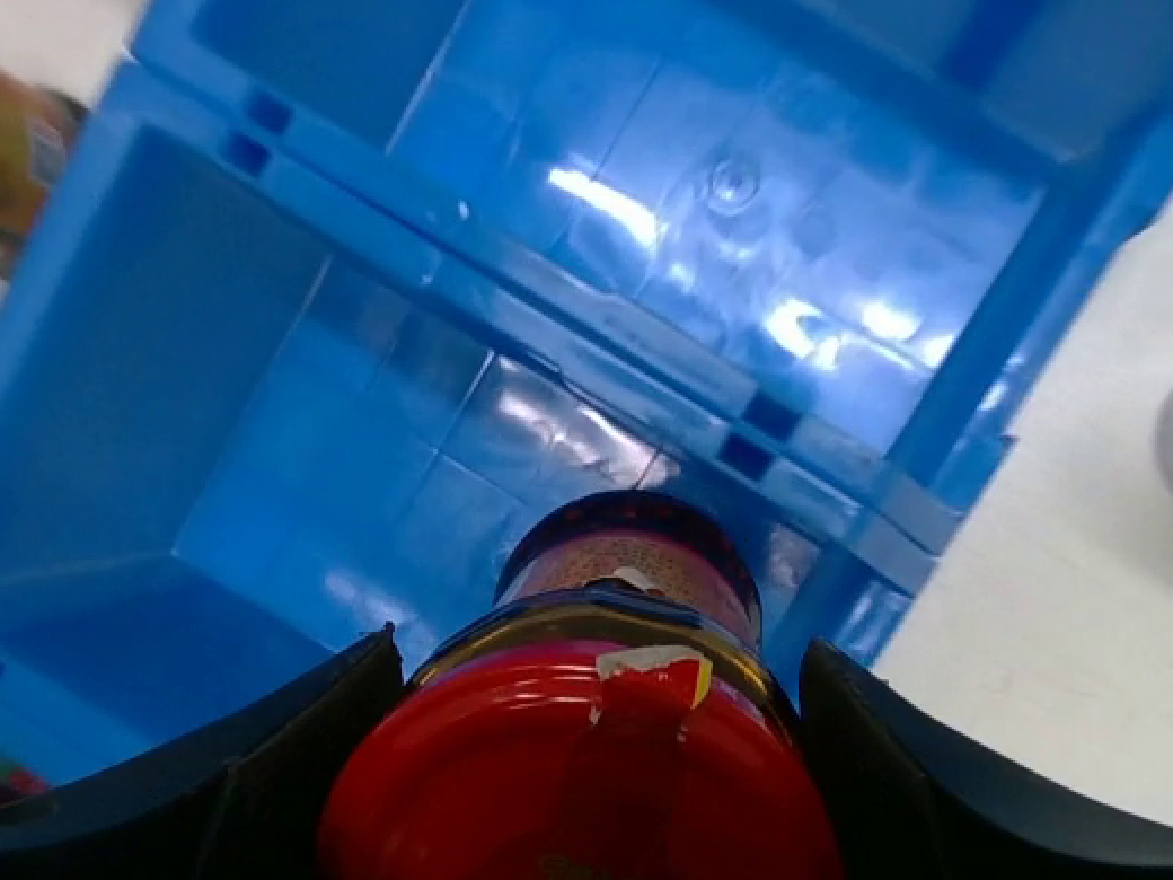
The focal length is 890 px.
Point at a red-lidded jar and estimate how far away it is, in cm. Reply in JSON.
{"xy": [578, 851], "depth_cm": 9.6}
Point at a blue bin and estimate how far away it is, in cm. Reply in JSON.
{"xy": [316, 339], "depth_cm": 31.3}
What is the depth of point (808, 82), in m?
0.30
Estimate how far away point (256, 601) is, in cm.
32.5
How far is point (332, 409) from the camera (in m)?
0.32
